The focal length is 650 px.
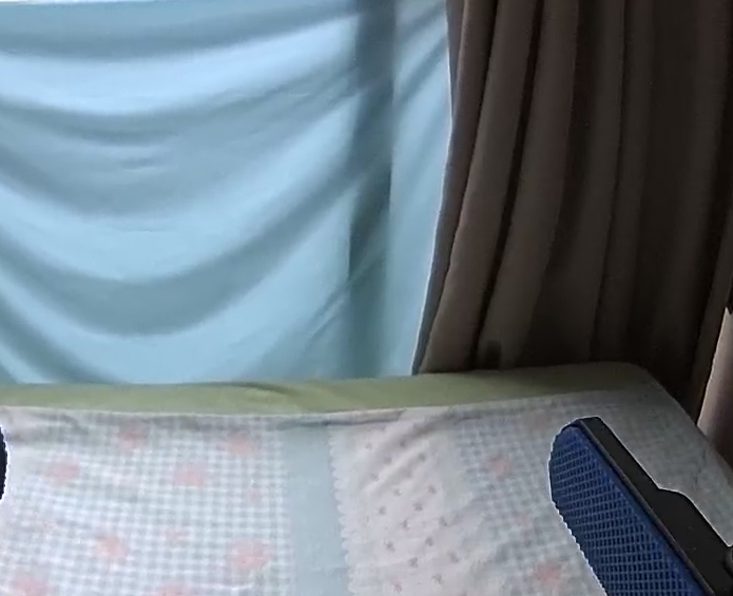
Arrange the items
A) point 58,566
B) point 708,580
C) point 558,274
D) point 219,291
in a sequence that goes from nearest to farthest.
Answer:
point 708,580, point 58,566, point 558,274, point 219,291

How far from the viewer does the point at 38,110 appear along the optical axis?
996 mm

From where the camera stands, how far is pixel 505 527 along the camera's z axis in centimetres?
78.5

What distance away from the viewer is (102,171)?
1064 millimetres

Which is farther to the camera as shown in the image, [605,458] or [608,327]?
[608,327]

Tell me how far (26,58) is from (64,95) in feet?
0.321

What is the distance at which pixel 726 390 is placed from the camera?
1.107 meters

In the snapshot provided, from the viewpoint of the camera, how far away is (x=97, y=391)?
0.971 meters

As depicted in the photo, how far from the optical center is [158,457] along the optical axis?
2.828ft

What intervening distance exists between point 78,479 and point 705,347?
1.068m

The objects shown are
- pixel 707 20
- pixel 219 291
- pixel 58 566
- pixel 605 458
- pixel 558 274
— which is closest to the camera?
pixel 605 458

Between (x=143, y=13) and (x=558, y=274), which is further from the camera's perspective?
(x=558, y=274)

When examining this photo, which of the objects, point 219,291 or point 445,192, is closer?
point 445,192

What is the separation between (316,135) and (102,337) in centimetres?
57.1

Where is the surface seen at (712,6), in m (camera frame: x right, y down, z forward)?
(0.576, -0.445, 0.868)

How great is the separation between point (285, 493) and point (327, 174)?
1.871ft

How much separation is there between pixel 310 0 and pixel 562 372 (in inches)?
30.17

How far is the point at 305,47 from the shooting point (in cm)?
103.4

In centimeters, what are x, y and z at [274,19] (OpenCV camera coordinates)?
(-14.6, -46.3, 100.7)

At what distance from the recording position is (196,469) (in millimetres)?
849

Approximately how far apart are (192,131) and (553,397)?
29.50 inches

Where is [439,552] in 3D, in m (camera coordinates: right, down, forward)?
(0.095, 0.310, 0.749)

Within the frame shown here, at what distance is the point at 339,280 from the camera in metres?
1.240
